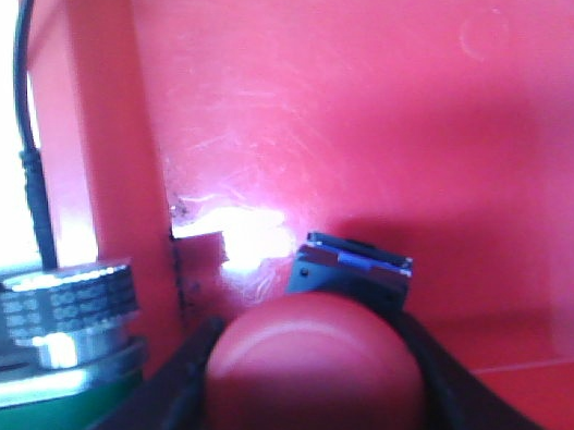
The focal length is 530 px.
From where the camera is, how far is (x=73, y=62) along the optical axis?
0.509 ft

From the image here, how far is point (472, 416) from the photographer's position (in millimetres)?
75

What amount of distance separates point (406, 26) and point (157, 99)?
8.6 centimetres

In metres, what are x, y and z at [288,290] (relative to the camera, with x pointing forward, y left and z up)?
(0.115, 0.000, -0.016)

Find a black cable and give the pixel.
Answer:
(25, 121)

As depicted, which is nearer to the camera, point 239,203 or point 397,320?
point 397,320

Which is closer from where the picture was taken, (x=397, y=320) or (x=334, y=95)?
(x=397, y=320)

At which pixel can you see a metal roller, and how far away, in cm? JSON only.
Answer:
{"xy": [63, 310], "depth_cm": 11.5}

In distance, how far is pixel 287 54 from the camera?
0.588 feet

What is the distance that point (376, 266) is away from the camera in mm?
114

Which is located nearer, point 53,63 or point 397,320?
point 397,320

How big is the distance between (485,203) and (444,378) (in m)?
0.103

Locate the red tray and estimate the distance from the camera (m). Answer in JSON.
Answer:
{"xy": [395, 105], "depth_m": 0.177}

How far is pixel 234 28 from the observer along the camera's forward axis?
0.180m

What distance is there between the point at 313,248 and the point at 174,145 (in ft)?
0.272

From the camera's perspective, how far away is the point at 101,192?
6.20 inches

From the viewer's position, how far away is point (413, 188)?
17.7 centimetres

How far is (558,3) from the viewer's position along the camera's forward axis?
0.172 m

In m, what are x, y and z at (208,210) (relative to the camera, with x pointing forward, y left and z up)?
(0.182, 0.026, 0.001)
